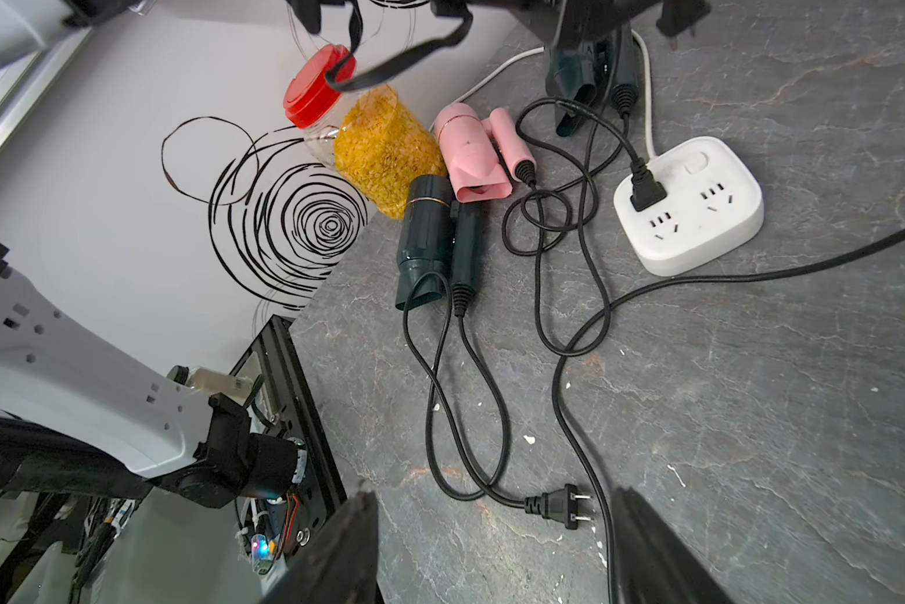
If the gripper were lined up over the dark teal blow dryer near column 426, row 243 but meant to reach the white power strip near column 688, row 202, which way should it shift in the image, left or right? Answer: right
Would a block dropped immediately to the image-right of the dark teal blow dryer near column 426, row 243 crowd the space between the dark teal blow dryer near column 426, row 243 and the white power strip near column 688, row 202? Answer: yes
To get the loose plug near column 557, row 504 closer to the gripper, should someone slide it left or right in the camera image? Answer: left
